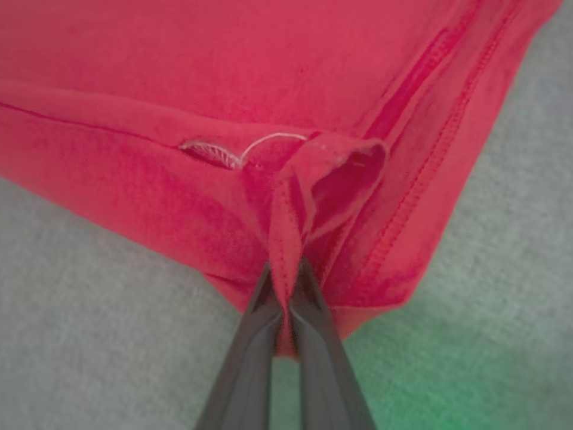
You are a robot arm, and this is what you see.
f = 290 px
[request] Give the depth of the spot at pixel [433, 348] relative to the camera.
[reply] It's 0.088 meters away.
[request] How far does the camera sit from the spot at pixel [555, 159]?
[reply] The camera is 0.098 meters from the spot at pixel [555, 159].
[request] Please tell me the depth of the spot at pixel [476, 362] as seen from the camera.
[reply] It's 0.086 meters away.
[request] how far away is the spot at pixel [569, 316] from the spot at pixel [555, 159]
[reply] They're about 0.051 meters apart.
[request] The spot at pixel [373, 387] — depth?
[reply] Approximately 0.088 meters.
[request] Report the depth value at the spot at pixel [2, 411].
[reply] Its depth is about 0.103 meters.
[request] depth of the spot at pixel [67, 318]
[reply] It's 0.103 meters away.
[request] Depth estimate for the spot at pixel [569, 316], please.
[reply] 0.087 meters or so.
